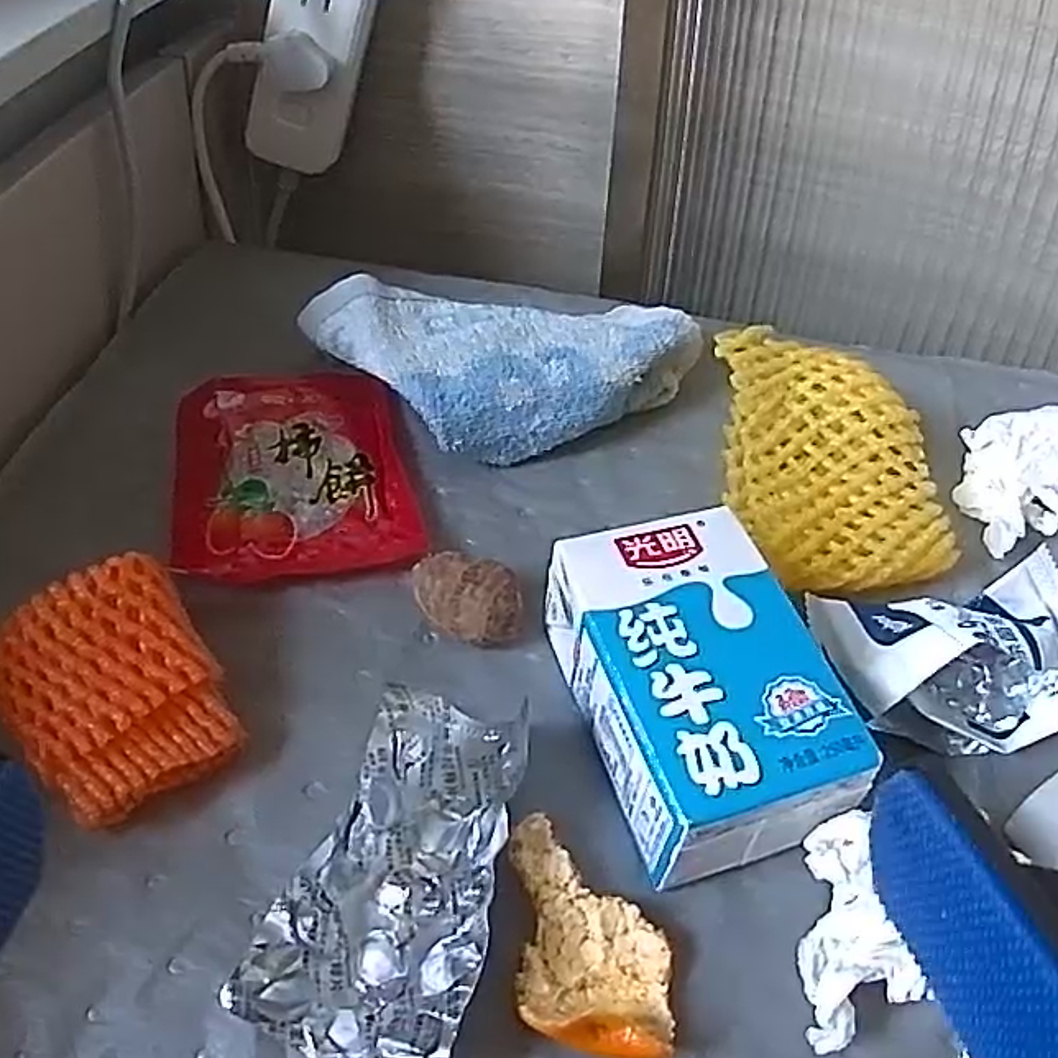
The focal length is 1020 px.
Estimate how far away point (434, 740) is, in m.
0.30
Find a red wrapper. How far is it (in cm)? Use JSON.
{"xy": [285, 470], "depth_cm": 38.4}
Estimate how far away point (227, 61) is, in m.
0.48
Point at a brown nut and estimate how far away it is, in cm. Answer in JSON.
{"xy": [467, 595], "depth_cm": 32.0}
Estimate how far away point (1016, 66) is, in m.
0.40
